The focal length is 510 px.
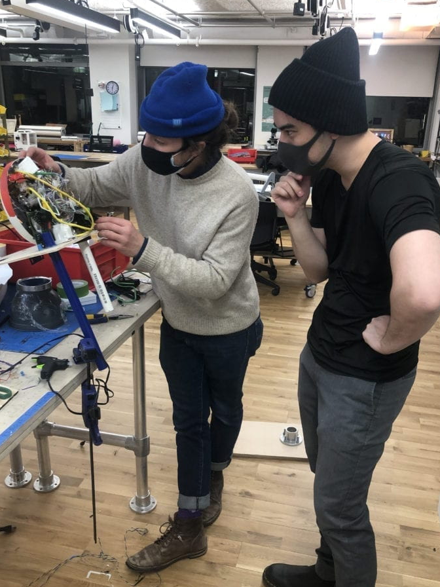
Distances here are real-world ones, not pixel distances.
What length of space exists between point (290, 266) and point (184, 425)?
363cm

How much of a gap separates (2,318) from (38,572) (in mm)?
854

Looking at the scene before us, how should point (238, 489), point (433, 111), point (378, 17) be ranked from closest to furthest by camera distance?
point (238, 489) < point (378, 17) < point (433, 111)

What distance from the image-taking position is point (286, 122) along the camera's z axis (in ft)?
3.53

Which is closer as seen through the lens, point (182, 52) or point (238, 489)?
point (238, 489)

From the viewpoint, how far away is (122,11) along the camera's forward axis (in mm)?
7821

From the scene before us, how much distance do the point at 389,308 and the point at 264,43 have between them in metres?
8.57

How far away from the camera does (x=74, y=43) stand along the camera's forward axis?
9.22m

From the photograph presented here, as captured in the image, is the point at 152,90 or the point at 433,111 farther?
the point at 433,111

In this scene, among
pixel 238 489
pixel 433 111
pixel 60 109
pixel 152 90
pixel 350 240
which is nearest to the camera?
pixel 350 240

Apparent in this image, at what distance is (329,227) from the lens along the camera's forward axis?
1.19 metres

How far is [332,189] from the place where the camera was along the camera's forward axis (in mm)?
1169

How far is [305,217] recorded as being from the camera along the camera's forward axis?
1257 millimetres

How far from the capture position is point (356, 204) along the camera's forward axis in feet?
3.46

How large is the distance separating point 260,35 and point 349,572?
906 centimetres

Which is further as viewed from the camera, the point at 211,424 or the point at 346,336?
the point at 211,424

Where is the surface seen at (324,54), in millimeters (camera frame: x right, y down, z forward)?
(207, -474, 1019)

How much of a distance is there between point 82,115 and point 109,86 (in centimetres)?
103

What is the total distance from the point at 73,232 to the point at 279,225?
3627 millimetres

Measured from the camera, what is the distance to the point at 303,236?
1.27 meters

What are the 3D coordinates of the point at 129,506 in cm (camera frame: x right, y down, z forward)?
(-34, 81, 192)

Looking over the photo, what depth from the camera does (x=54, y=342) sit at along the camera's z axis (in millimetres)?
1330

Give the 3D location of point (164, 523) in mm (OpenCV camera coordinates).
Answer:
(-204, 848, 1852)
